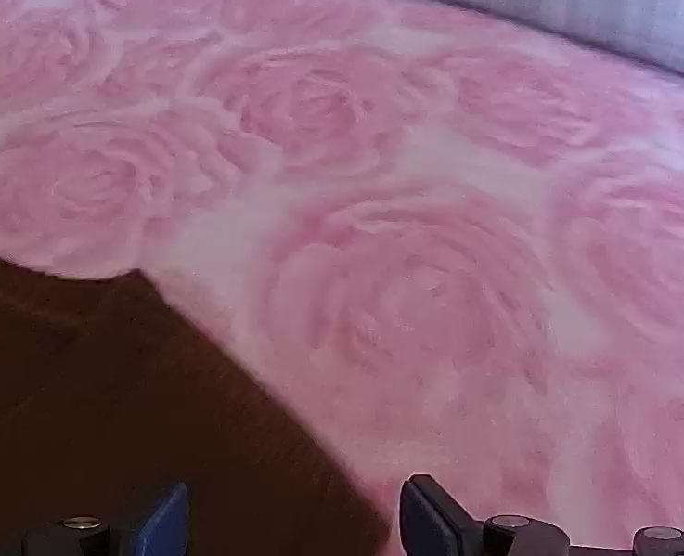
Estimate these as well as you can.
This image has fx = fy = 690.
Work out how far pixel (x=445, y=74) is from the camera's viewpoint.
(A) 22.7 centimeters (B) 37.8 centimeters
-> B
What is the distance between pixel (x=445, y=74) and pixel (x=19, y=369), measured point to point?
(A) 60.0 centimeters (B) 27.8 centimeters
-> B
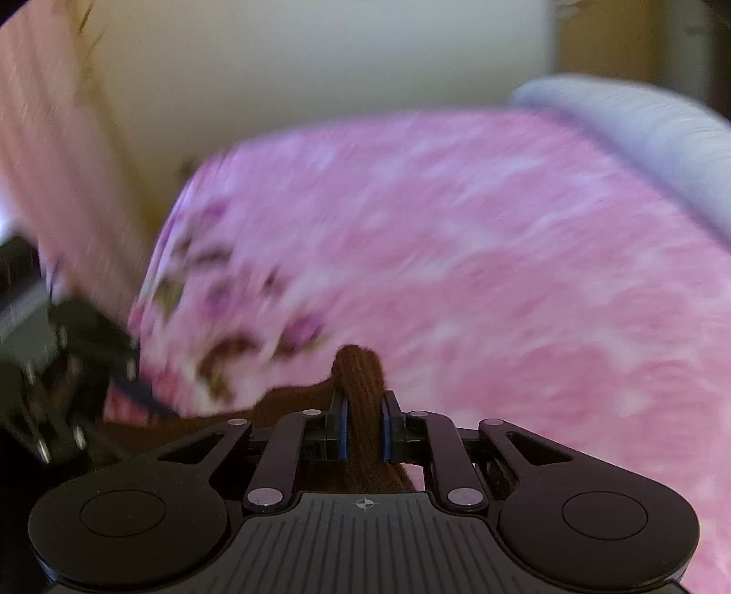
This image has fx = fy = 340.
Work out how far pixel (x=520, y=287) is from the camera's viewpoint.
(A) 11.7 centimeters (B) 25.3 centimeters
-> B
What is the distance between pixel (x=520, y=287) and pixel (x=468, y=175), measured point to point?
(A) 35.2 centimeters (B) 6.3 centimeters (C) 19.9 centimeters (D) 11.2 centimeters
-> C
